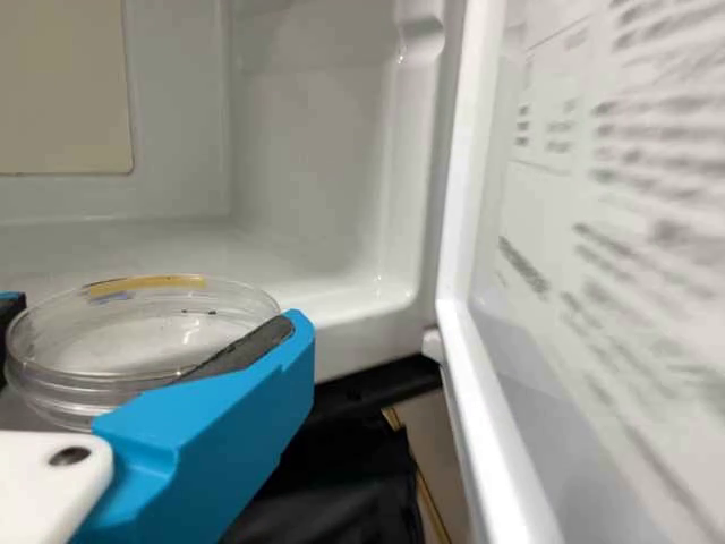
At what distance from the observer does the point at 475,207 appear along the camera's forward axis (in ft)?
0.764

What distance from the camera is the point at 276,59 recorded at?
1.109 feet

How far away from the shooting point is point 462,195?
0.773 ft

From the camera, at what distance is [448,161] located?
0.242 meters

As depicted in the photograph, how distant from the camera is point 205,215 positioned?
0.418 m

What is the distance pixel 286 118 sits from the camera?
33.8cm

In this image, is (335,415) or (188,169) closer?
(335,415)

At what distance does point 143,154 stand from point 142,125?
21 mm

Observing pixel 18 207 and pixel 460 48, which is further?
pixel 18 207

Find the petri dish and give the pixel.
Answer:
(125, 347)

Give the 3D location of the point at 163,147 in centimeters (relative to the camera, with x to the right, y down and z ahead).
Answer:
(-15.0, -9.3, 38.8)

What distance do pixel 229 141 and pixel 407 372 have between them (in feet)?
0.815

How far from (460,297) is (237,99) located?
0.807 feet

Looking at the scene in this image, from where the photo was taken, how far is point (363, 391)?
24.6cm

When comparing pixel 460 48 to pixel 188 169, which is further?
pixel 188 169

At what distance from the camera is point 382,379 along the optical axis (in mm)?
254

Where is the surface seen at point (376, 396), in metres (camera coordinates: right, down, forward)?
(0.007, 0.060, 0.246)

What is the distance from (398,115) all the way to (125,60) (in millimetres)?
219
